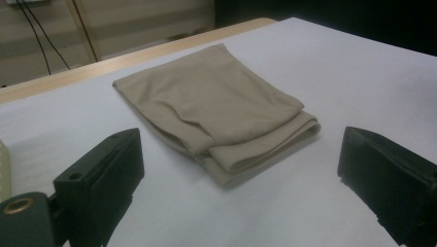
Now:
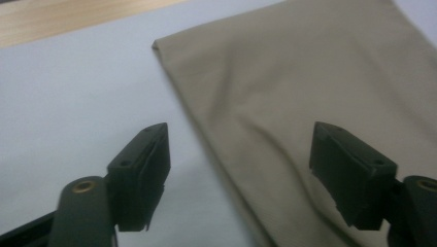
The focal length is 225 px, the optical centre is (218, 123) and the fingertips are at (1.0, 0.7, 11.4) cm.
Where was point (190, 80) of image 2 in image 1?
[130, 91]
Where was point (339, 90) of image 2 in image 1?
[201, 85]
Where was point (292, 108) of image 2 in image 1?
[179, 94]
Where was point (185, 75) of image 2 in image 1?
[128, 90]
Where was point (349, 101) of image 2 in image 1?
[206, 88]
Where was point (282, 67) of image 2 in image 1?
[175, 81]
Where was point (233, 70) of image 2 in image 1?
[151, 85]
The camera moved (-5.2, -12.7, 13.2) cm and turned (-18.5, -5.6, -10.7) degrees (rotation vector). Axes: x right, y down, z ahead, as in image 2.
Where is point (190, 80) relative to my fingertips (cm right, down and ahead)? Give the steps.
In image 1: (130, 91)
Lens distortion: small
Corrected for the turn = (130, 91) rotated by (18.5, 5.6, 10.7) degrees = (161, -3)
Parallax in y = -3 - 80 = -83 px
Pixels from centre = -3 - 123 = -126 px
Depth = (focal length * move down - pixels from centre * move ahead) / parallax = (225 * (-12.7) - (-126) * 13.2) / (-83) = (-2857.5 - (-1663.2)) / (-83) = -1194.3 / (-83) = 14.4 cm
Right of the camera = (x - centre x) * depth / focal length = (190 - 218) * 14.4 / 225 = -1.8 cm
Down from the camera = (y - centre y) * depth / focal length = (80 - 123) * 14.4 / 225 = -2.8 cm
Offset = (right, down, depth) - fingertips = (-1.8, -2.8, 14.4) - (1.0, 0.7, 11.4) = (-2.8, -3.5, 3.0) cm
Would closing now pinch that exact spot? no
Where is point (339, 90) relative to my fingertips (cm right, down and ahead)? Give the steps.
In image 1: (201, 85)
Lens distortion: small
Corrected for the turn = (201, 85) rotated by (18.5, 5.6, 10.7) degrees = (238, 3)
Parallax in x = 238 - 339 = -101 px
Pixels from centre = 238 - 218 = 20 px
Depth = (focal length * move right - pixels from centre * move ahead) / parallax = (225 * (-5.2) - 20 * 13.2) / (-101) = (-1170 - 264) / (-101) = -1434 / (-101) = 14.2 cm
Right of the camera = (x - centre x) * depth / focal length = (339 - 218) * 14.2 / 225 = 7.6 cm
Down from the camera = (y - centre y) * depth / focal length = (90 - 123) * 14.2 / 225 = -2.1 cm
Offset = (right, down, depth) - fingertips = (7.6, -2.1, 14.2) - (1.0, 0.7, 11.4) = (6.6, -2.8, 2.8) cm
Would closing now pinch that exact spot? no
